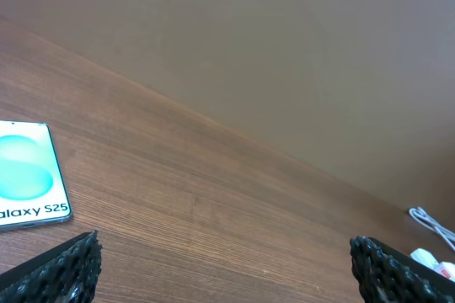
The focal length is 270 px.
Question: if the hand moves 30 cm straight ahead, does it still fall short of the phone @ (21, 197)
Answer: No.

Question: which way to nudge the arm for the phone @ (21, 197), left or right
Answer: left

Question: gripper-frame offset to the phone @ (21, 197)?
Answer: 19.5 cm to the left / 7.5 cm down / 13.5 cm forward.

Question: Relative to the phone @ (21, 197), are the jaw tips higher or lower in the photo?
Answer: Lower.

